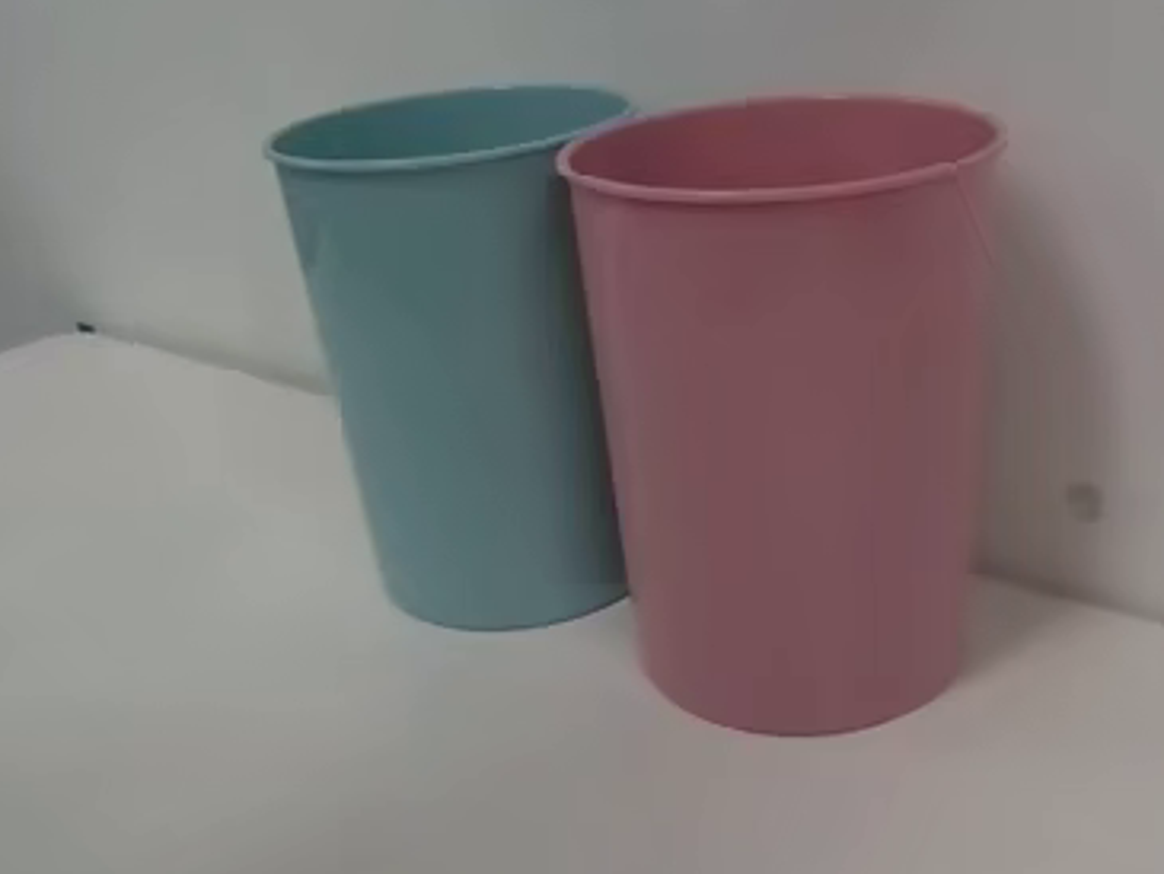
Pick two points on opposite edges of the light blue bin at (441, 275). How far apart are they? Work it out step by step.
Real size ≈ 26.0 cm
Opposite edges: (446, 94), (446, 623)
Size in pixels = 623 − 94 = 529 px
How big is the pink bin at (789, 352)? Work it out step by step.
Real size ≈ 26.1 cm
Opposite edges: (779, 100), (779, 732)
Size in pixels = 732 − 100 = 632 px
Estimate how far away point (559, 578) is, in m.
0.586
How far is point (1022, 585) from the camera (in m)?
0.595
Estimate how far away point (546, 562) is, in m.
0.579
